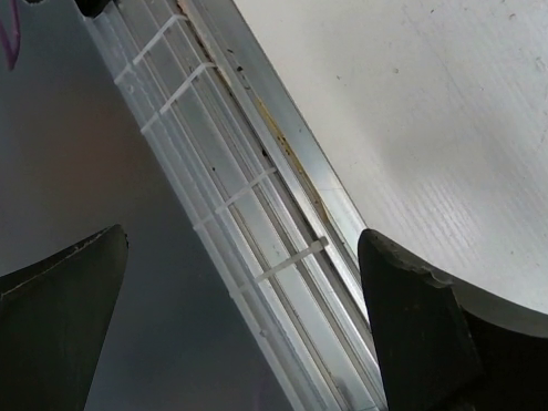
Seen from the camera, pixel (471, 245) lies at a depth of 0.27m.
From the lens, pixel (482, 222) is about 0.26m away.
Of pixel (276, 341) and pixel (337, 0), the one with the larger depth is pixel (276, 341).
